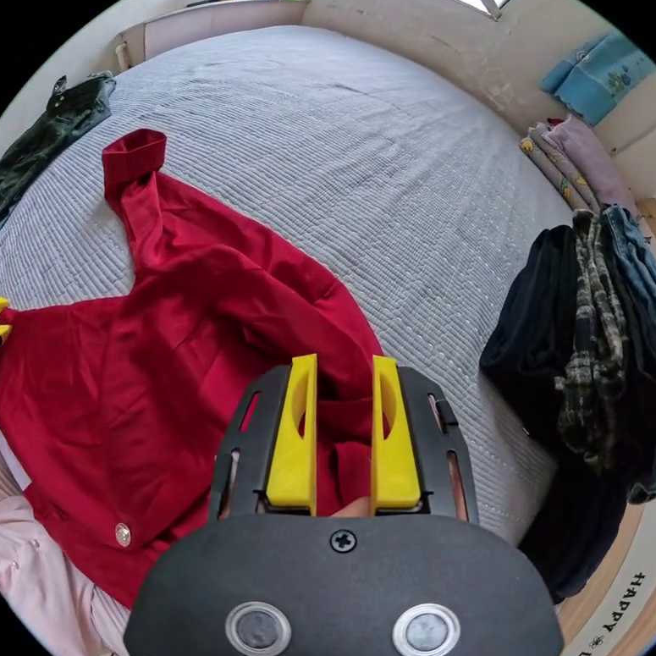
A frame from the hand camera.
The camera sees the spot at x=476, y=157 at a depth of 48.1 cm.
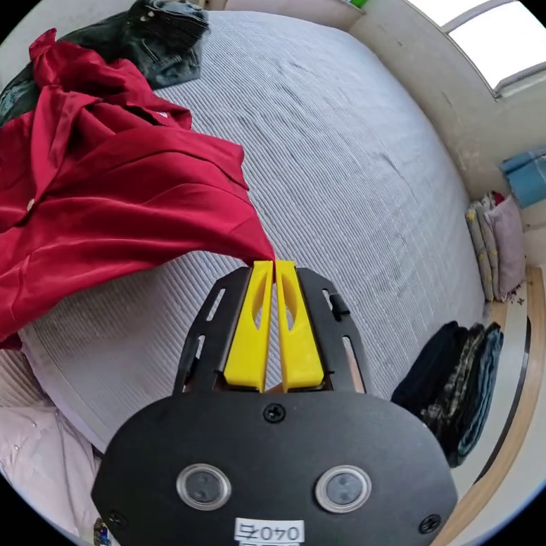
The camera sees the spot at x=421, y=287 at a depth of 53.5 cm.
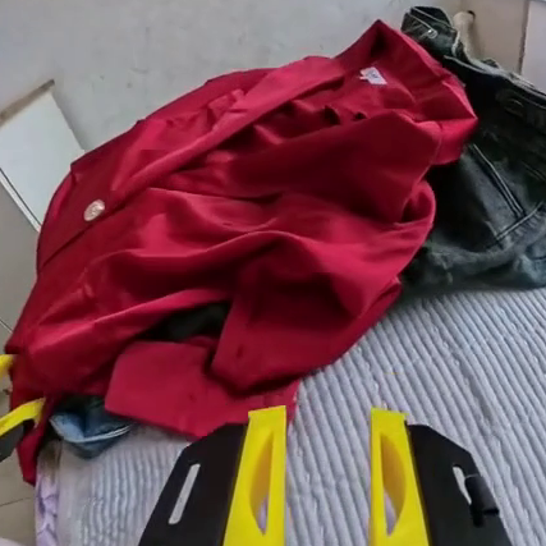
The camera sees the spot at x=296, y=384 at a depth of 29.0 cm.
